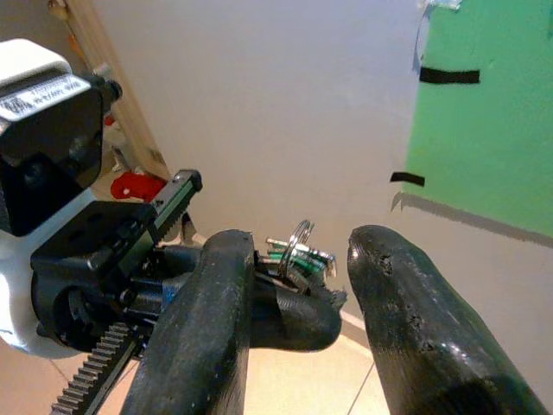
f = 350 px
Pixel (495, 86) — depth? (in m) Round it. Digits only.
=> 0.33
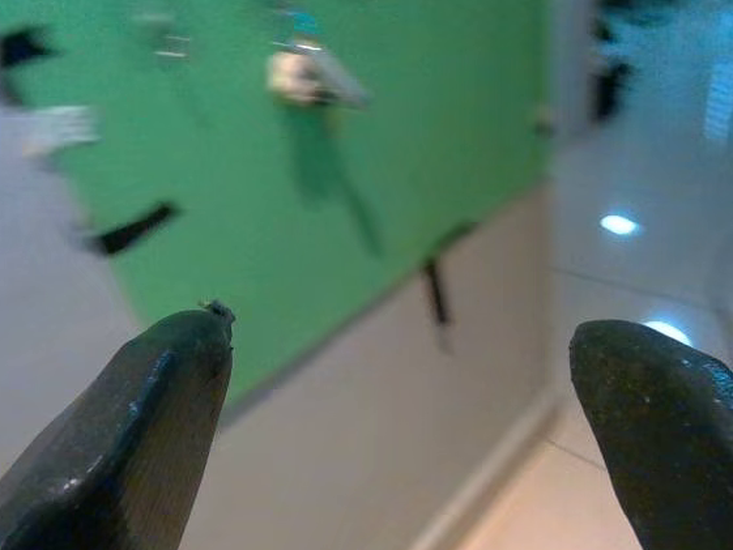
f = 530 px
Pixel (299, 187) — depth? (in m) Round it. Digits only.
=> 0.42
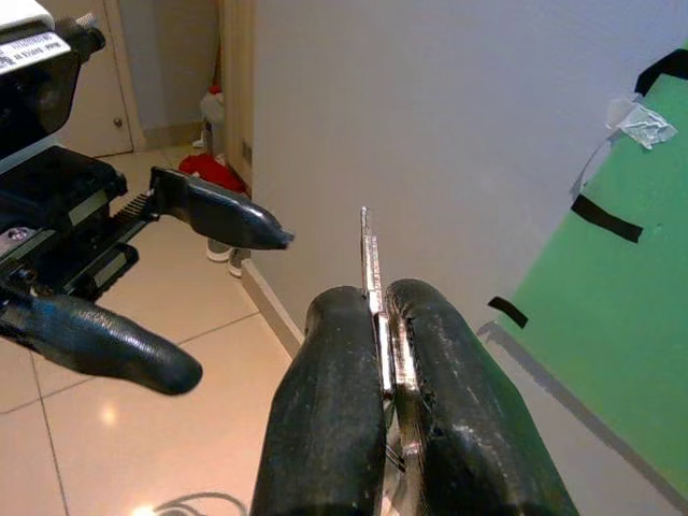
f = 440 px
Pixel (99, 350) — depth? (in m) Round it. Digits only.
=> 0.13
